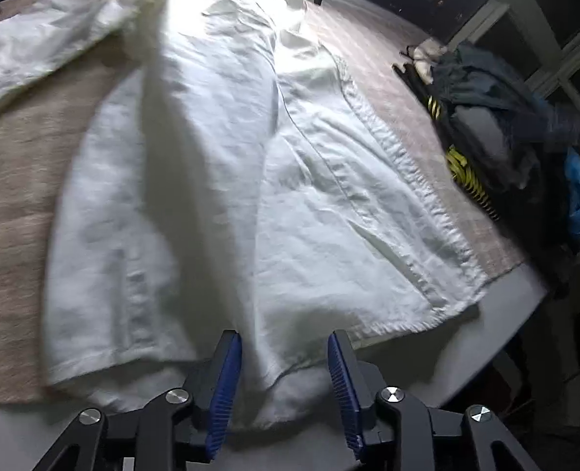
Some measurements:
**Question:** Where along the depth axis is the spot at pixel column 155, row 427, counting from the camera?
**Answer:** 0.058 metres

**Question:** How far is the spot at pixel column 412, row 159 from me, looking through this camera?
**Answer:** 0.292 metres

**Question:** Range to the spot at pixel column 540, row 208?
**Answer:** 0.309 metres

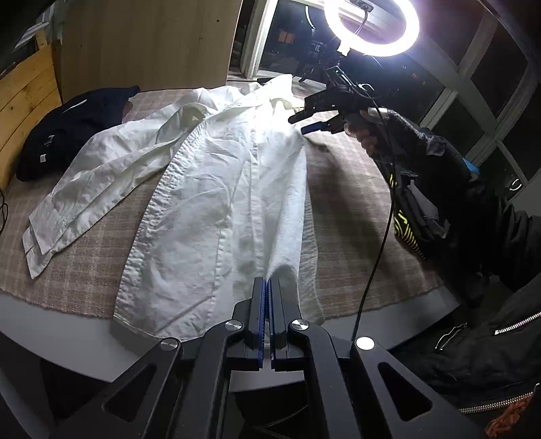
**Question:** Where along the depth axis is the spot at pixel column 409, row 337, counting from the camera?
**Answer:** 0.240 metres

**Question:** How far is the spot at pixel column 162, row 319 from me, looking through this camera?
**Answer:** 0.167 metres

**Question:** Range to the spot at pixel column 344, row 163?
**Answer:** 0.397 metres

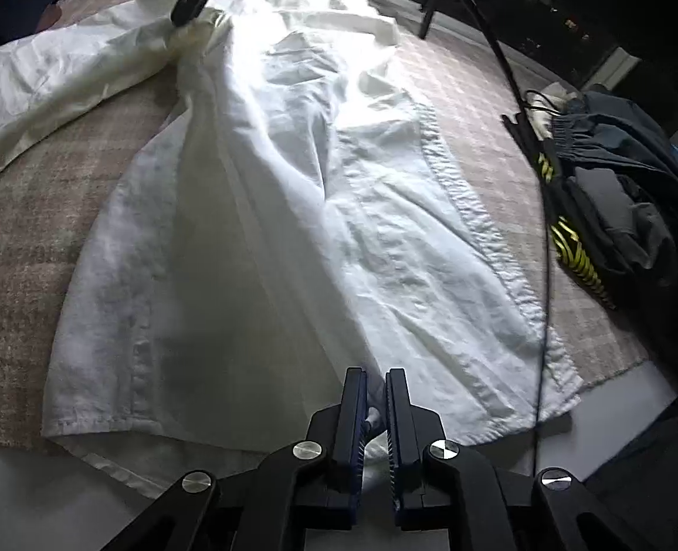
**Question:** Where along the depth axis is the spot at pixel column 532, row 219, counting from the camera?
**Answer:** 0.317 metres

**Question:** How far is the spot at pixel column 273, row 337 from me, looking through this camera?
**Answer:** 0.164 metres

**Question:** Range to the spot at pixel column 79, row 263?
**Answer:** 0.138 metres

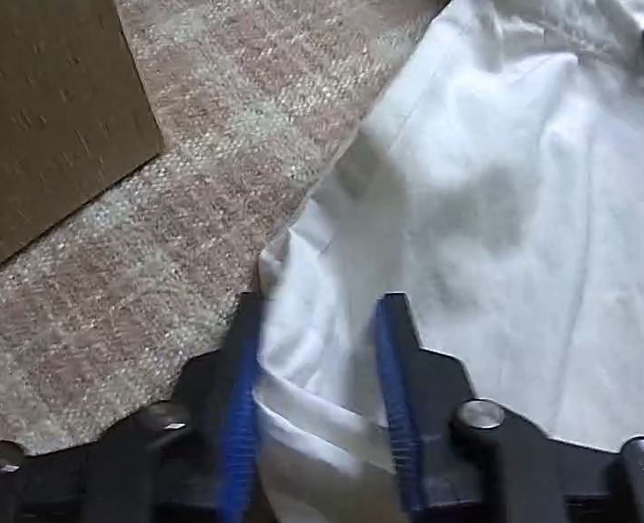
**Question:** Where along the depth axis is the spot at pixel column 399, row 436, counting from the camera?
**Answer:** 0.082 metres

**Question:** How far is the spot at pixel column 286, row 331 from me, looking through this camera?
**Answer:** 0.109 metres

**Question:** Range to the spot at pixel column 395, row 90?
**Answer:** 0.121 metres

